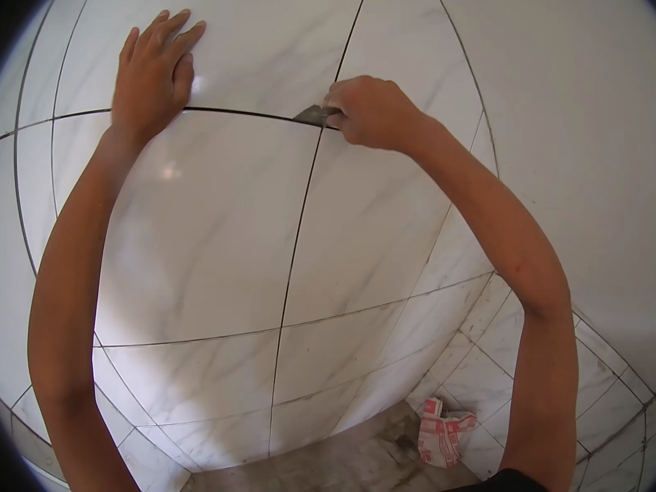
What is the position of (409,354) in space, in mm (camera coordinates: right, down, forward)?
(357, 486, 1019)

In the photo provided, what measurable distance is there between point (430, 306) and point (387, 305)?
0.274 meters

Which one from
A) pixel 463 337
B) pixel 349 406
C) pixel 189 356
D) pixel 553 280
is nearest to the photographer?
pixel 553 280

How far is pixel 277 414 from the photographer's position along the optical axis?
0.745 meters

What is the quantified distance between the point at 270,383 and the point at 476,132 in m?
0.847

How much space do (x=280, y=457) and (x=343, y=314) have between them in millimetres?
1145

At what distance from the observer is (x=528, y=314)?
0.217 m

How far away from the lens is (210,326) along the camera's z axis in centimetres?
42.0

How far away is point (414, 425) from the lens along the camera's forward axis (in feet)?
4.586

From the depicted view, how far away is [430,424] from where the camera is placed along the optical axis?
1.185 m

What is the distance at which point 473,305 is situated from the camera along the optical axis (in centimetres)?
118.3

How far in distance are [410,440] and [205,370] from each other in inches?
60.56

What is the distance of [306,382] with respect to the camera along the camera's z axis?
0.704 m

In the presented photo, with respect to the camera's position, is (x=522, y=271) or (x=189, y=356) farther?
(x=189, y=356)

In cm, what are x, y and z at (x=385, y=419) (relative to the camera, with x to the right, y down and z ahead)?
(37.8, 121.0, 143.3)

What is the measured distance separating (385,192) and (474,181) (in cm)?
24.6

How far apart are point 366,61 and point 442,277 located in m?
0.692

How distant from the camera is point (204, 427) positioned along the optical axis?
1.982 feet

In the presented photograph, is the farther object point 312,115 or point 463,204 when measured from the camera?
point 312,115

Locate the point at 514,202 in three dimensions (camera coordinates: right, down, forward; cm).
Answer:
(19.0, -4.5, 20.6)

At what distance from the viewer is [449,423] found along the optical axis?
1.060m

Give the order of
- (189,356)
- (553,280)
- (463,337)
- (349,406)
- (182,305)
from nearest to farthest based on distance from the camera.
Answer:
1. (553,280)
2. (182,305)
3. (189,356)
4. (349,406)
5. (463,337)

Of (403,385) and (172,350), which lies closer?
(172,350)
